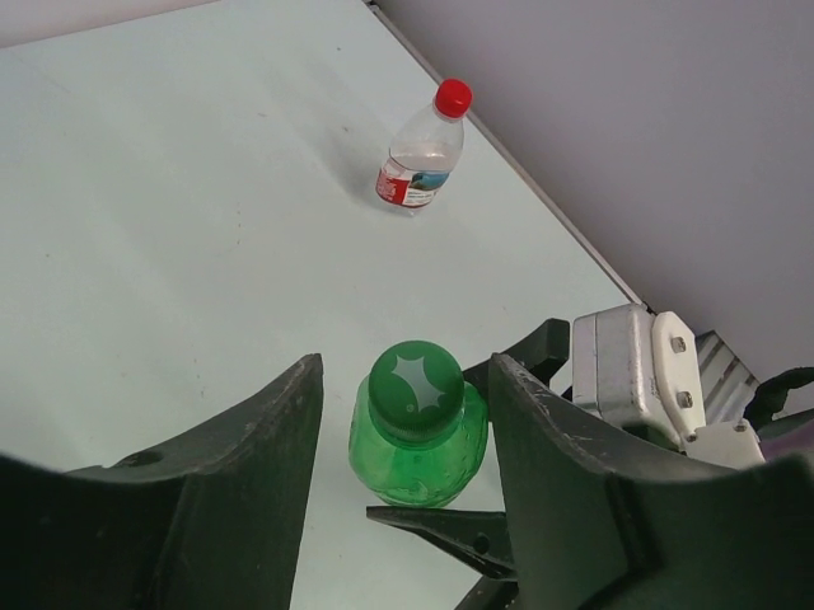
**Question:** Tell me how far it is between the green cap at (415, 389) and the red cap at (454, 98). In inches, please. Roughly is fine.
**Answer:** ~14 in

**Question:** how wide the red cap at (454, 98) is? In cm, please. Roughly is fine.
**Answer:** ~3 cm

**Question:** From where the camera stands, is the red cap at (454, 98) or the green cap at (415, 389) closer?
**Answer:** the green cap

